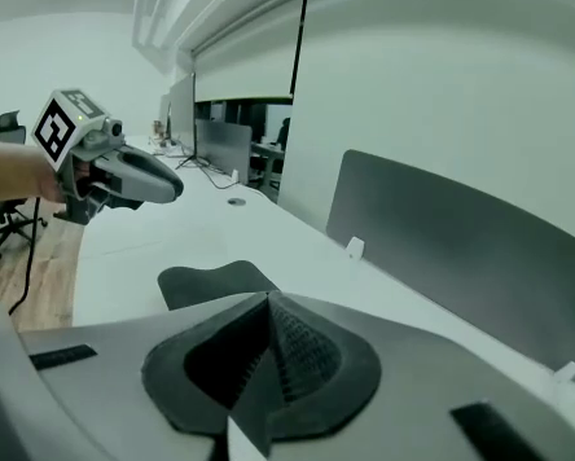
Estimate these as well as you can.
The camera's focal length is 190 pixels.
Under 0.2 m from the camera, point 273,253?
No

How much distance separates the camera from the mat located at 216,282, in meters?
~0.350 m

